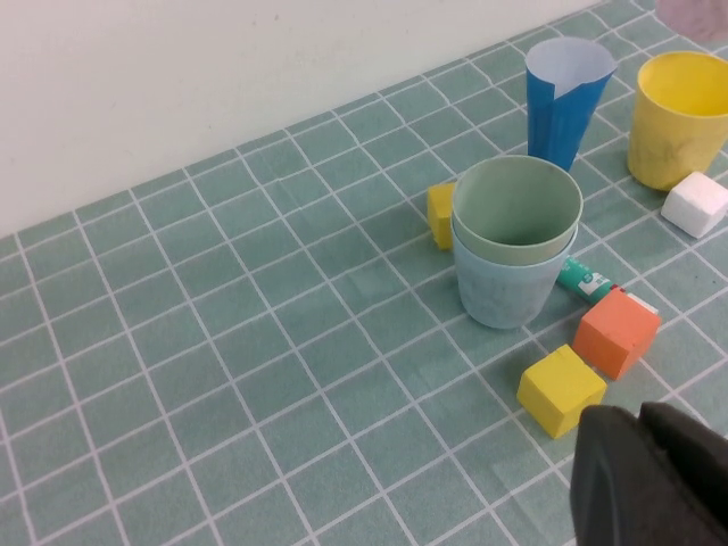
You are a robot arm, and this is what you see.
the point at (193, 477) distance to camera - 43cm
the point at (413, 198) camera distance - 57cm
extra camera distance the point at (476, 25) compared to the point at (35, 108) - 16cm
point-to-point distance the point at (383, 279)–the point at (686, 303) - 21cm
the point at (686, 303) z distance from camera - 49cm
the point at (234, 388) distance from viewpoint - 47cm
